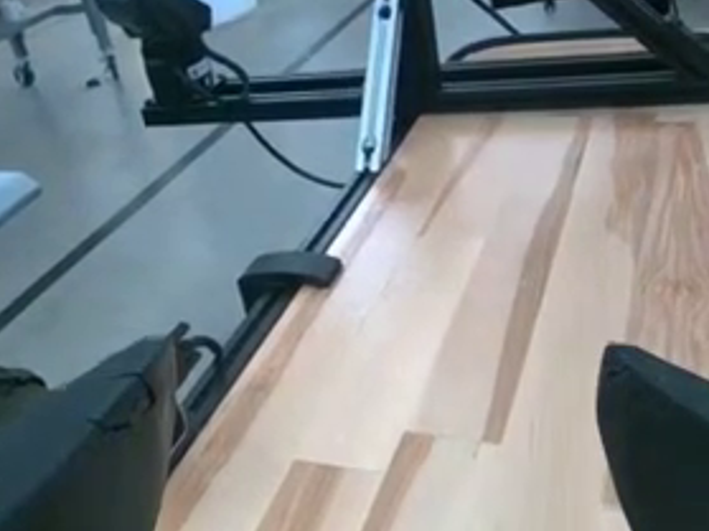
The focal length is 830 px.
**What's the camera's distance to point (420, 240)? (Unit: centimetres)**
Roughly 52.1 cm from the viewpoint.

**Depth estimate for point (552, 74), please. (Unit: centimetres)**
I'd estimate 68.7 cm.

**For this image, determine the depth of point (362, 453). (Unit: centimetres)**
36.7 cm or so.

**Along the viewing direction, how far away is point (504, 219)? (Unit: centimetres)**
52.2 cm from the camera.

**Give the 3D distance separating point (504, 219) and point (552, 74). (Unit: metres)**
Estimated: 0.221 m.

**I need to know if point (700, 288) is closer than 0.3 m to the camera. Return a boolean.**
false

